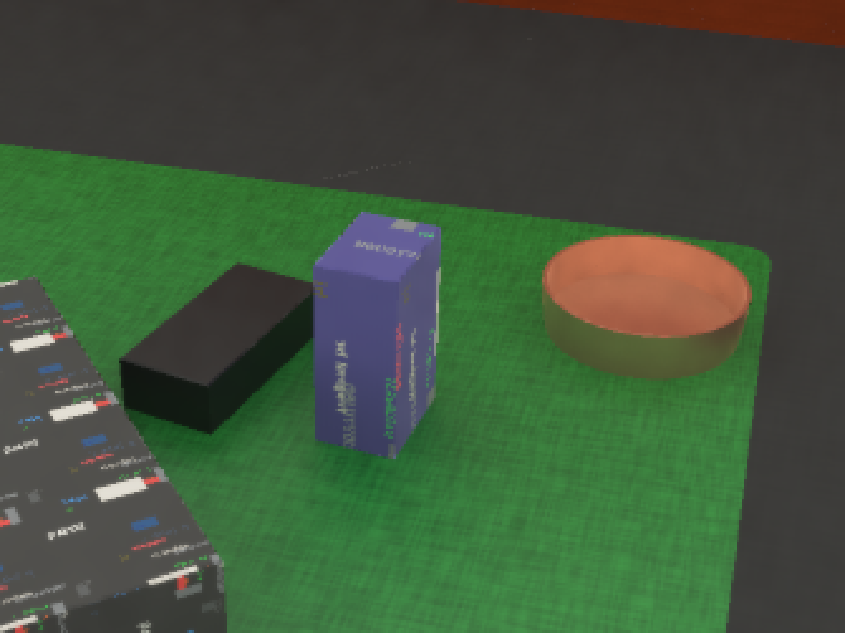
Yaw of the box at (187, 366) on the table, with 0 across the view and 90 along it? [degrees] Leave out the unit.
64
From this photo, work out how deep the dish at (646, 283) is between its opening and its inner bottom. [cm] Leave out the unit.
2
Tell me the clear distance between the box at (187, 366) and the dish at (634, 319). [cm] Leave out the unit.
11
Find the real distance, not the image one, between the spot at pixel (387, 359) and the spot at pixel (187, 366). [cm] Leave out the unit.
9
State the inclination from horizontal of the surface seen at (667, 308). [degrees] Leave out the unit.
0
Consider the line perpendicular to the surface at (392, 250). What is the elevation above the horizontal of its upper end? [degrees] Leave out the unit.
90
